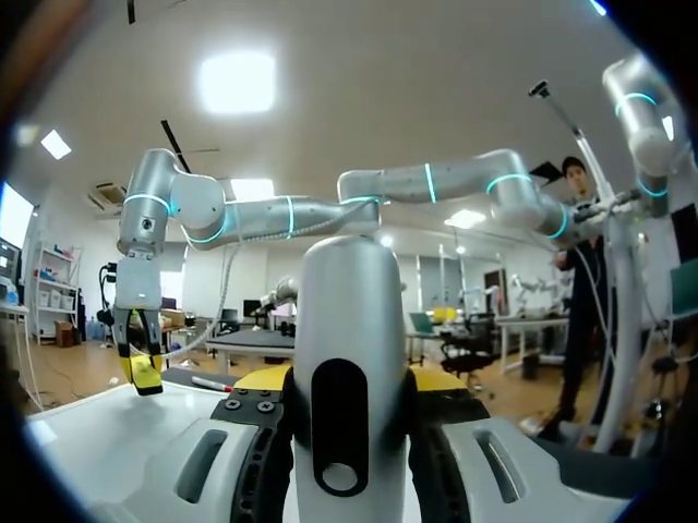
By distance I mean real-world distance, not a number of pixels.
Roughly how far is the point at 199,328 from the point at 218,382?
14.867 ft

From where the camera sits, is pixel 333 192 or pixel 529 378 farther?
pixel 333 192

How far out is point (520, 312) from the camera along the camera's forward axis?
2774mm

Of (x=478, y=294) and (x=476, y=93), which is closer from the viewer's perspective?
(x=476, y=93)

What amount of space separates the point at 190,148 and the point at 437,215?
3923 mm

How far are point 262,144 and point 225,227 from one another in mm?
2218

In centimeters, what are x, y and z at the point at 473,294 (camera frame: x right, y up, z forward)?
(280.0, -58.9, 489.9)

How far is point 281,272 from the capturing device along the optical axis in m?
4.754

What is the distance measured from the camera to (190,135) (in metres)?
1.650

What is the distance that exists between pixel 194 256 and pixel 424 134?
485.4 centimetres

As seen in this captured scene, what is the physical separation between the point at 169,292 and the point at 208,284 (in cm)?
104.0

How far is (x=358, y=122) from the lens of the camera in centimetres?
189.4

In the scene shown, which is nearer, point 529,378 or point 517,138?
point 517,138

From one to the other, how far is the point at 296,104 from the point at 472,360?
9.723ft

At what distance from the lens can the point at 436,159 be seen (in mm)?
2409

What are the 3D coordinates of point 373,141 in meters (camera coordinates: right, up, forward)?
(0.201, 1.360, 2.168)

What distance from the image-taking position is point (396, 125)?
1.927 metres

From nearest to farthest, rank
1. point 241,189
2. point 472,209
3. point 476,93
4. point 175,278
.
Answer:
point 476,93, point 241,189, point 472,209, point 175,278

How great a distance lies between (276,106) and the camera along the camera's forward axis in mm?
1590

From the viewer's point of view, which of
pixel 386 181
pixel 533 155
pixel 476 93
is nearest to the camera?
pixel 386 181

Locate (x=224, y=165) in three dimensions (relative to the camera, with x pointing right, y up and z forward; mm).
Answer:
(-1598, 1285, 2296)

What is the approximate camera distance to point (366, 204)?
546mm

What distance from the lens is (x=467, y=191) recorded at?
482 millimetres
